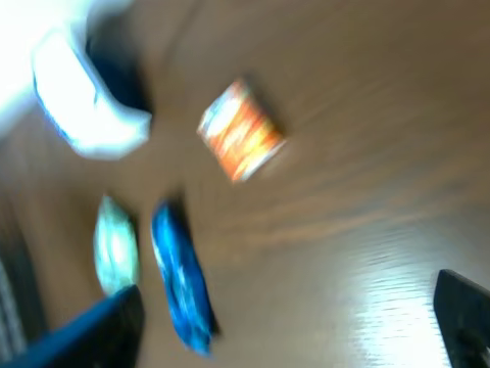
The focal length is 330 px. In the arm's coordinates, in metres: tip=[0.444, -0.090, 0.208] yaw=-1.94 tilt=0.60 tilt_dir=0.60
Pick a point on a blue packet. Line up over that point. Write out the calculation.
Blue packet: pixel (186, 290)
Spot straight below the gripper: (406, 200)
Error right in the picture ~ -0.250 m
Error up in the picture ~ -0.130 m
Picture right, in the arm's axes = (cos(yaw), sin(yaw)) = (cos(-1.94), sin(-1.94)) = (-0.361, -0.933)
Picture up, in the arm's axes = (-sin(yaw), cos(yaw)) = (0.933, -0.361)
Move = error right * picture right + error up * picture up = -0.250 * (-0.361, -0.933) + (-0.130) * (0.933, -0.361) = (-0.031, 0.280) m
Goal = tip + move = (0.444, -0.090) + (-0.031, 0.280) = (0.413, 0.190) m
Length of the move = sqrt((-0.031)**2 + 0.280**2) = 0.282 m
Lined up before the move (within 0.02 m)? 0.282 >= 0.02, so no
